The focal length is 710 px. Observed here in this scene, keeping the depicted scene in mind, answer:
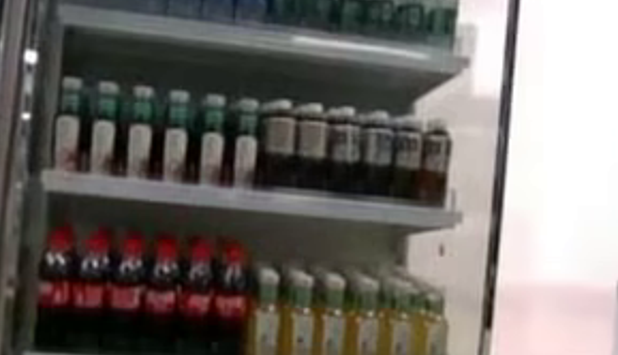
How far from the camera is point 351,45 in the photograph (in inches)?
60.65

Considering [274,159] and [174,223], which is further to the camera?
[174,223]

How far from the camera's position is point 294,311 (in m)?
1.448

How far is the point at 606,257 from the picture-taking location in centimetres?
225.7

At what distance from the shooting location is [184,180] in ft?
4.796

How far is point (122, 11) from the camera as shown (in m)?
1.447

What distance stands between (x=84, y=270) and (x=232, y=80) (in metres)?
0.630

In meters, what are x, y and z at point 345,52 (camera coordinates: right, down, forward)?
(0.071, -0.262, 1.544)

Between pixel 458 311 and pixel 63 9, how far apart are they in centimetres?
109.4

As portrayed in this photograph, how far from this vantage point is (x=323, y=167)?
4.990ft

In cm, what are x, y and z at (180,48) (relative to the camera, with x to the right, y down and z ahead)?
(-28.6, -28.2, 156.4)

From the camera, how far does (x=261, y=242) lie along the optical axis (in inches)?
70.01

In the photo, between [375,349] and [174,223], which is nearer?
[375,349]

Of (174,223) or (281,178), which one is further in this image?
(174,223)

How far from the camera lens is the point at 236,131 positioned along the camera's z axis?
1480 mm

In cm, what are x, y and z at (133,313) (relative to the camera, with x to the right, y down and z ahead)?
(-35.2, 27.1, 137.7)

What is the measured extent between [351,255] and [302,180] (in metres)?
0.405

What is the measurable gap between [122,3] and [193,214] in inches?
20.42

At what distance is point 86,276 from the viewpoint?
136.1 centimetres

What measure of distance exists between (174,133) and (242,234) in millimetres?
409

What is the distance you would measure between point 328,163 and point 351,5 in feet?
1.136
